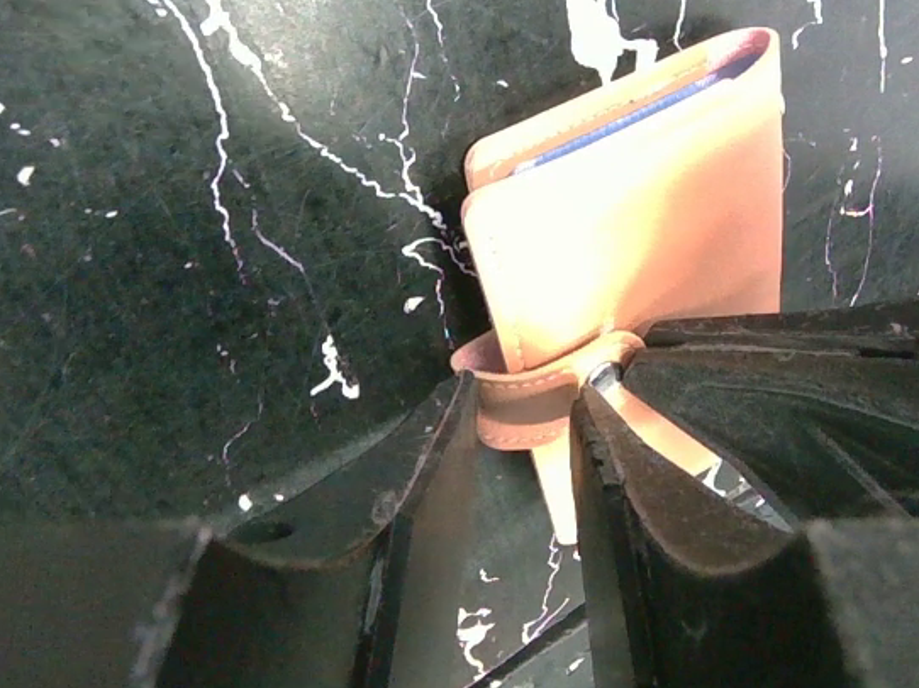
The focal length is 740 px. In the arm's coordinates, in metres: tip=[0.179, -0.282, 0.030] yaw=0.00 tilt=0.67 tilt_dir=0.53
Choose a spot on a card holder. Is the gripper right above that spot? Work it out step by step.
Card holder: pixel (624, 238)
Spot straight below the gripper: (517, 392)
Offset right in the picture ≈ 0.022 m
Offset up in the picture ≈ 0.031 m
Picture right, in the arm's axes = (cos(yaw), sin(yaw)) = (cos(0.00), sin(0.00)) = (1.000, 0.000)
Picture up, in the arm's axes = (-sin(yaw), cos(yaw)) = (0.000, 1.000)
Move = offset right × picture right + offset up × picture up = 0.022 × (1.000, 0.000) + 0.031 × (0.000, 1.000) = (0.022, 0.031) m
Goal = tip + move = (0.179, -0.282) + (0.022, 0.031) = (0.201, -0.251) m
Distance to move = √(0.022² + 0.031²) = 0.038 m
Lined up (within 0.02 m)? 0.038 ≥ 0.02, so no
